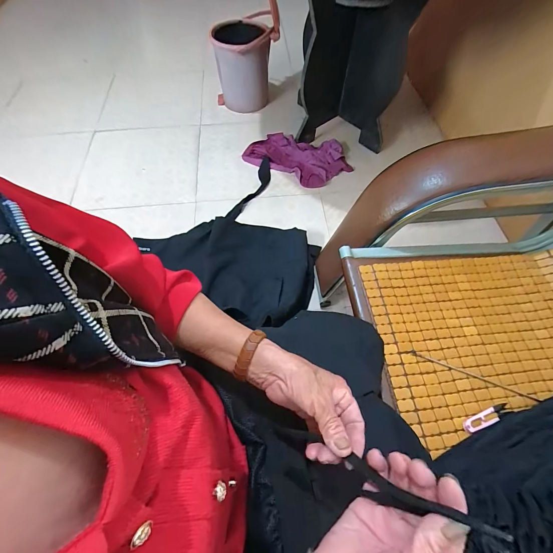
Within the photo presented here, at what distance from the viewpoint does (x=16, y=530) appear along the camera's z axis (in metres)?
0.117

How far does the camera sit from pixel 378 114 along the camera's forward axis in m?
1.170

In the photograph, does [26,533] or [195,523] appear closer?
[26,533]

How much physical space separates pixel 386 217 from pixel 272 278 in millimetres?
400

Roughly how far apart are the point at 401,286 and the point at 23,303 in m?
0.592

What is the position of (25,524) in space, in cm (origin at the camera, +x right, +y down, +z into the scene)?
(-10.6, 10.4, 12.0)

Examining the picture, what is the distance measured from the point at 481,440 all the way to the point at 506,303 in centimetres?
29.0

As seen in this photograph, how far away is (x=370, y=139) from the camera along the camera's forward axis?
1238 millimetres

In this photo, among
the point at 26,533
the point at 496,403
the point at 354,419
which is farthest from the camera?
the point at 496,403

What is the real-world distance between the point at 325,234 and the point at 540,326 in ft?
2.136

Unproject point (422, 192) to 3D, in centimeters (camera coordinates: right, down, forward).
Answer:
(28.8, -16.5, 56.0)

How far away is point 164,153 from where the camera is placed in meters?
1.288

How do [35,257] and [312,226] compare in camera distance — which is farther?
[312,226]

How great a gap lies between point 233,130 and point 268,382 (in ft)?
4.472

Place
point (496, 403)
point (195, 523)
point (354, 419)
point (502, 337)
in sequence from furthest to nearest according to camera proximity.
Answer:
1. point (502, 337)
2. point (496, 403)
3. point (354, 419)
4. point (195, 523)

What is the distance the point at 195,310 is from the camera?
0.328 m

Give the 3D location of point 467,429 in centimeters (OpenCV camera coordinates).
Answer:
(31.2, 24.9, 46.4)

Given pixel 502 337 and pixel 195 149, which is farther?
pixel 195 149

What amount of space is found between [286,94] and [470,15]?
2.615 ft

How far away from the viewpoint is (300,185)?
1.199 metres

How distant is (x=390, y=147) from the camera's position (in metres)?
1.241

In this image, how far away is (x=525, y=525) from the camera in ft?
0.984

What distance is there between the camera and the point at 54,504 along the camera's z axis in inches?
5.17
